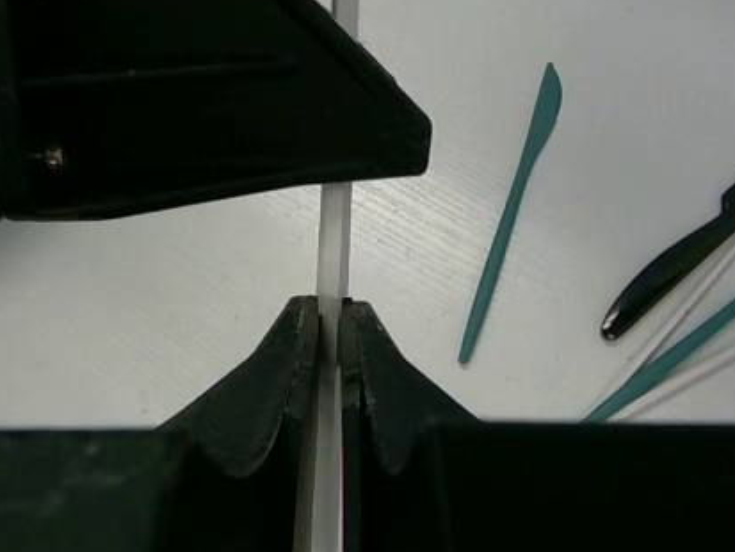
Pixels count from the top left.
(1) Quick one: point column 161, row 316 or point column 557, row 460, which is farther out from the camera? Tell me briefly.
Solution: Point column 161, row 316, by depth.
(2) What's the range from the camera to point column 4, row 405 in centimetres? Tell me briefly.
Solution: Maybe 40.9 centimetres.
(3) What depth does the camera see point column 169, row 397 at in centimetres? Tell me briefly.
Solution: 39.8 centimetres, roughly.
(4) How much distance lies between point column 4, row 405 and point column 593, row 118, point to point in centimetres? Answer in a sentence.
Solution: I get 38.5 centimetres.
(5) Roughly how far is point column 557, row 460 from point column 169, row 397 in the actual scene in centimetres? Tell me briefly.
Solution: roughly 38.8 centimetres
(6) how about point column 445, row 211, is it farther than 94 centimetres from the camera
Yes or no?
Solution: No.
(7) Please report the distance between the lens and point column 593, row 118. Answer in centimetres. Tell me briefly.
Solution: About 40.8 centimetres from the camera.
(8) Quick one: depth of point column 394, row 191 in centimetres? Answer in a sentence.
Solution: Its depth is about 41.2 centimetres.
